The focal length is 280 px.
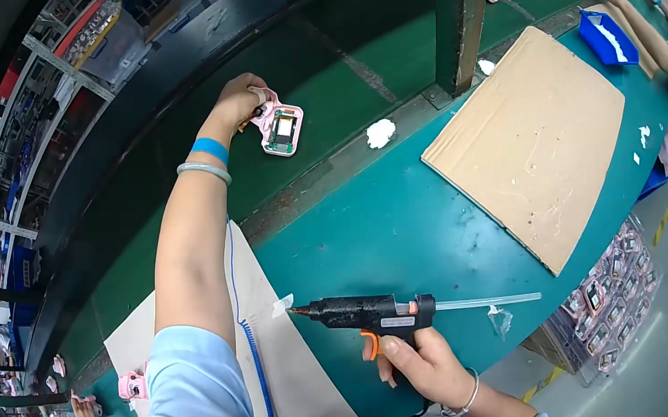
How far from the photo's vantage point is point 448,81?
32.3 cm

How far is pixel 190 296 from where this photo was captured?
0.22m

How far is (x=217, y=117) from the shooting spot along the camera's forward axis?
31.9cm

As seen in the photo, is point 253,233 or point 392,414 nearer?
point 392,414

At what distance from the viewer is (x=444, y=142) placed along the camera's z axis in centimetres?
33.1

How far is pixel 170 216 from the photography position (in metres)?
0.25

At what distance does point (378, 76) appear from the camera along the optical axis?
1.342 feet

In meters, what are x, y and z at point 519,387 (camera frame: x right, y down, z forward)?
(0.767, 0.737, 0.762)

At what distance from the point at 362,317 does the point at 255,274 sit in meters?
0.20

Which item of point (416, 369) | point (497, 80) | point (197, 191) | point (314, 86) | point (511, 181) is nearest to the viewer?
point (416, 369)

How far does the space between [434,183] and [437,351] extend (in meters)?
0.20

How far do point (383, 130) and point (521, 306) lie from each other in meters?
0.30

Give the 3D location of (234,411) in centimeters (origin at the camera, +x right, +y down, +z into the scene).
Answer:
(-8.1, 16.0, 16.4)

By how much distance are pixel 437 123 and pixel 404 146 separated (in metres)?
0.06

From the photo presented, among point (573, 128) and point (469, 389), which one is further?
point (573, 128)

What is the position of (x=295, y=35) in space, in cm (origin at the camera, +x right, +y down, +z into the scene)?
(-8.3, -36.7, 49.6)

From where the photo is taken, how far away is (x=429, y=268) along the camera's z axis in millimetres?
309

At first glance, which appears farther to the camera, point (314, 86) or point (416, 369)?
point (314, 86)

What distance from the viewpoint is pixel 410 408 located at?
0.27 meters

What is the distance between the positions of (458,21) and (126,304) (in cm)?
73.0

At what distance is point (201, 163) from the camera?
0.957 ft

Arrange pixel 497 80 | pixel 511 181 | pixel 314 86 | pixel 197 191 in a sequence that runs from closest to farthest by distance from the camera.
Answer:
pixel 197 191
pixel 511 181
pixel 497 80
pixel 314 86

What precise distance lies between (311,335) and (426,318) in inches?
6.60
